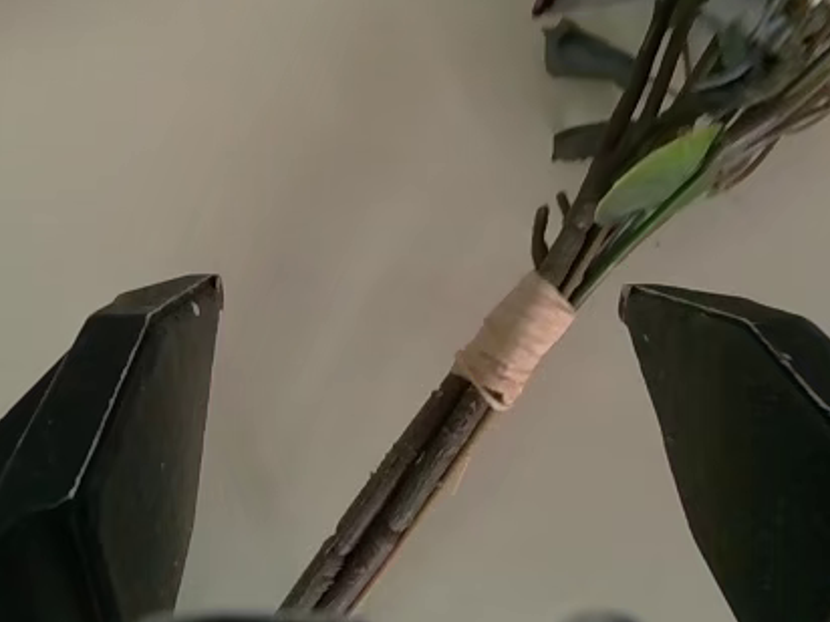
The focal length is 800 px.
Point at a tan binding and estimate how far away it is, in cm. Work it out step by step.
Pixel: (512, 341)
Edge pixels: (476, 389), (556, 291)
Size in pixels = √((556 - 476)² + (389 - 291)²) = 127 px
Real size ≈ 2.3 cm
Depth = focal length × real size / size in pixels = 800 × 2.3 / 127 = 14.5 cm
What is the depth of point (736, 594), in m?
0.08
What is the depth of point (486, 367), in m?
0.14
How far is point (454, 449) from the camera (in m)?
0.14
